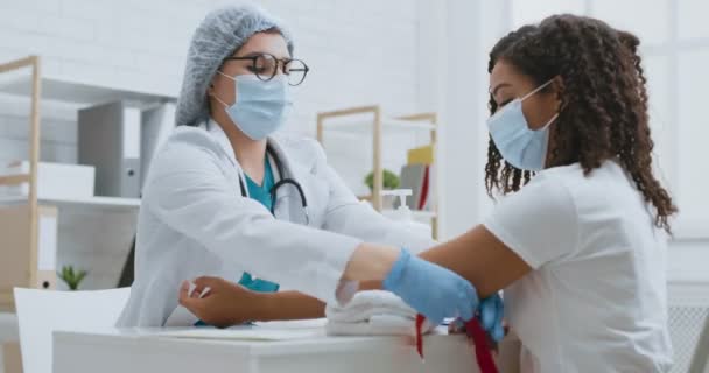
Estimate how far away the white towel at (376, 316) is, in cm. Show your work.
Edges: (325, 312), (417, 313)
Physical span ≈ 13.0 cm
Span in pixels = √((417 - 325)² + (313 - 312)²) = 92 px
Focal length ≈ 1000 px
Depth = focal length × physical span / span in pixels = 1000 × 13.0 / 92 = 141.3 cm
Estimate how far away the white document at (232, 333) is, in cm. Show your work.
Edges: (157, 334), (325, 325)
Physical span ≈ 24.0 cm
Span in pixels = √((325 - 157)² + (334 - 325)²) = 168 px
Depth = focal length × physical span / span in pixels = 1000 × 24.0 / 168 = 142.9 cm
